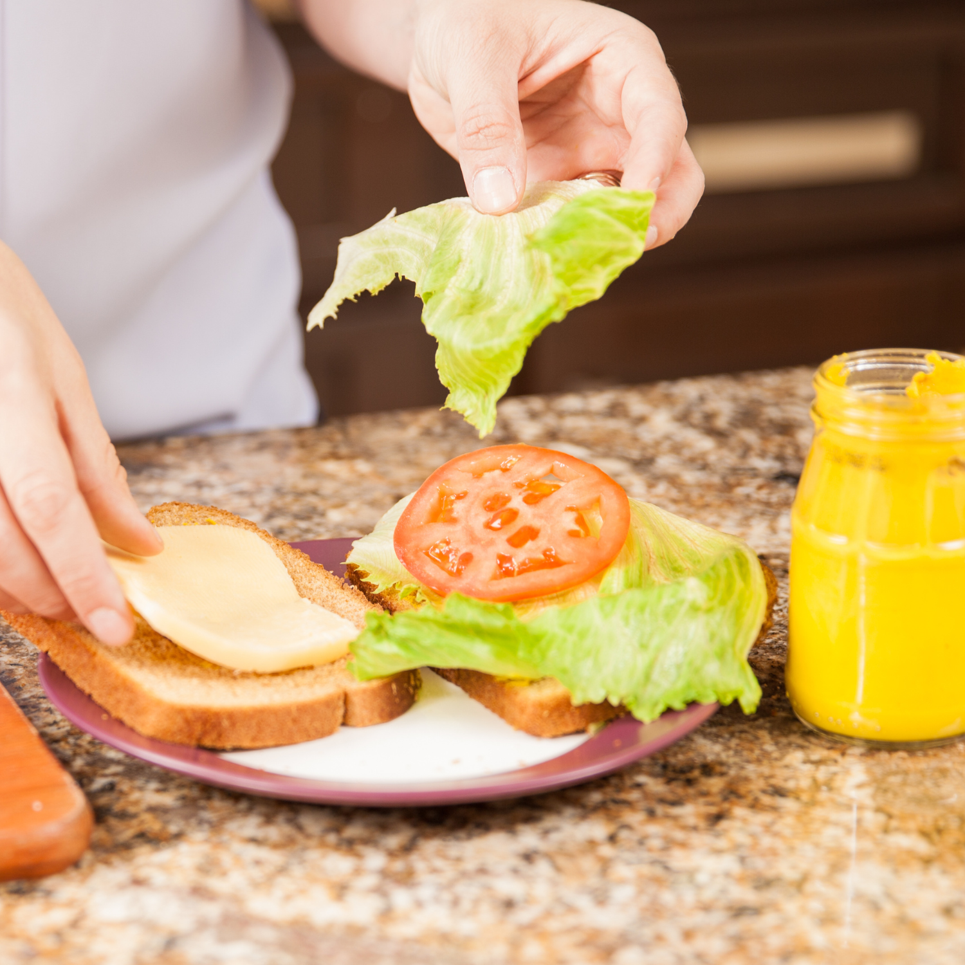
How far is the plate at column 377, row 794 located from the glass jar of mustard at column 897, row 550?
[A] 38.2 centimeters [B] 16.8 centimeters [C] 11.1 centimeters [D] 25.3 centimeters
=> B
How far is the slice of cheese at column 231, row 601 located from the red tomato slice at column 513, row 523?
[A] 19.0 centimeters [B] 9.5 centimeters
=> B
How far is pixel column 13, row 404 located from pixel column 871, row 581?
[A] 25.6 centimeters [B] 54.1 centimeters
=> A
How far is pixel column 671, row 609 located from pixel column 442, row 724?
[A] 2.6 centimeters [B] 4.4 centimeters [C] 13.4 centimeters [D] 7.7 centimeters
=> D
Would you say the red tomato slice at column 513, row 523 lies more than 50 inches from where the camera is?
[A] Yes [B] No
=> B
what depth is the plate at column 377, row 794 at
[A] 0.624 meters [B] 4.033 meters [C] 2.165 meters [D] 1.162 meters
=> A
